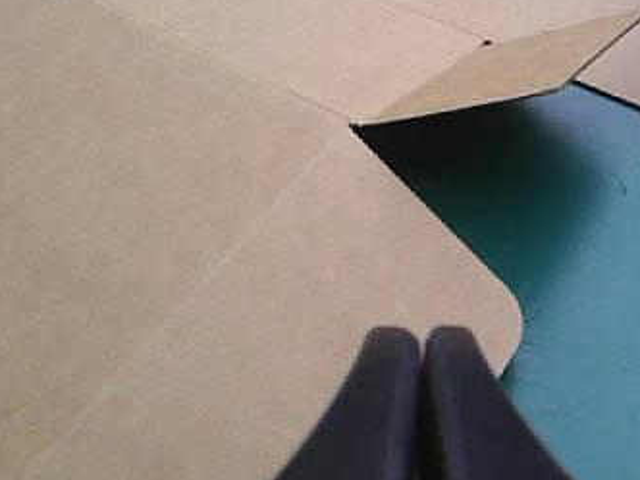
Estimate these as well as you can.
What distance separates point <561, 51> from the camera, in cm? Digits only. 33.8
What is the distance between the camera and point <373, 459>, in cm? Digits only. 8.9
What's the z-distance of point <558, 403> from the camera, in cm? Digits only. 30.1
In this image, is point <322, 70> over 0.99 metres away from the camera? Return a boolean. False
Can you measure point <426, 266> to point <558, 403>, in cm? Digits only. 6.7
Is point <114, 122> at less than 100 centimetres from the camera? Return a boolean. True
